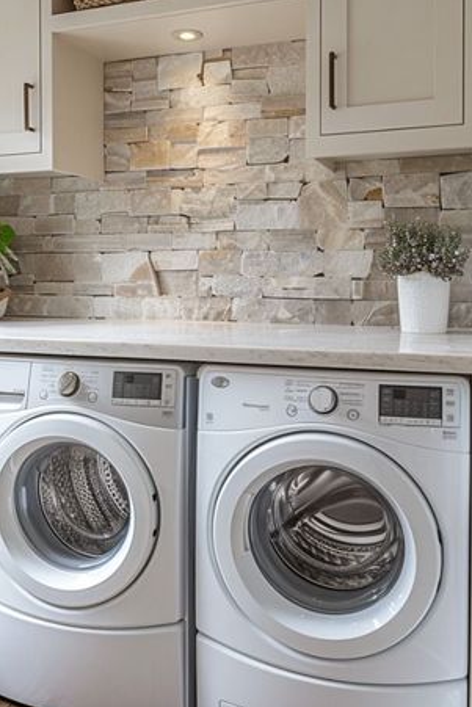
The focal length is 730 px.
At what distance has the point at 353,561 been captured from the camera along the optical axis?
1739 mm

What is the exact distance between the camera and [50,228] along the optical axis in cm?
261

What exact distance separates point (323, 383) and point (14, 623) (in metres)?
1.01

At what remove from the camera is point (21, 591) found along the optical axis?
188 cm

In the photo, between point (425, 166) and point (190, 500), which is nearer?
point (190, 500)

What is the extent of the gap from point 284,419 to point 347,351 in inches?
7.9

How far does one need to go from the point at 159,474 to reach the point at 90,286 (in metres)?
1.06

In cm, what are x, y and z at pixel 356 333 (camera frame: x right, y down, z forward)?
(34, -6, 208)

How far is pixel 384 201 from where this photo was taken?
2231 mm

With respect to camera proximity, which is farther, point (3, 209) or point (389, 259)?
point (3, 209)

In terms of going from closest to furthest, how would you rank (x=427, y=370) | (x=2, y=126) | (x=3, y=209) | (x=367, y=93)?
1. (x=427, y=370)
2. (x=367, y=93)
3. (x=2, y=126)
4. (x=3, y=209)

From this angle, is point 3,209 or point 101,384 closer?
point 101,384

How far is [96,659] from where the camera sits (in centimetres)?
182

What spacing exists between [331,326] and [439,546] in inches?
34.5

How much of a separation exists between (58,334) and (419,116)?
3.60ft

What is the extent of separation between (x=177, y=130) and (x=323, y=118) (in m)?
0.65

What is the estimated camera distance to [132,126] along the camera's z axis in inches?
96.9

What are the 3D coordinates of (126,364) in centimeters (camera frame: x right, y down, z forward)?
(-26, 3, 175)

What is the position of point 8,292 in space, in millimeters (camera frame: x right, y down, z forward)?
(-777, -208, 2455)

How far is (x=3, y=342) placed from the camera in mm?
1822

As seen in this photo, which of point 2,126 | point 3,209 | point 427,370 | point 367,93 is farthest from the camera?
point 3,209

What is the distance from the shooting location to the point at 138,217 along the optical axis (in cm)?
250

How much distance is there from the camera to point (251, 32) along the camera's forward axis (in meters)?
2.17
